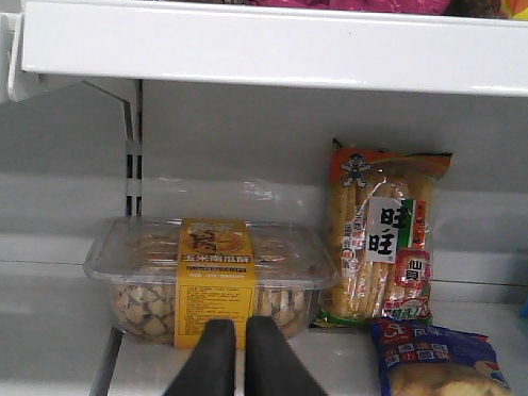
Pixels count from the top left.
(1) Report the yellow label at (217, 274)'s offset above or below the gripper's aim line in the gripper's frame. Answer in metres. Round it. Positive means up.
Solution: -0.14
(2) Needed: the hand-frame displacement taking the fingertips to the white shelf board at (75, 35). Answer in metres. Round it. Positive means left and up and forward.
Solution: 0.06, 0.07, 0.12
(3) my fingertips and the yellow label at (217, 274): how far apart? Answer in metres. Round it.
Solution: 0.36
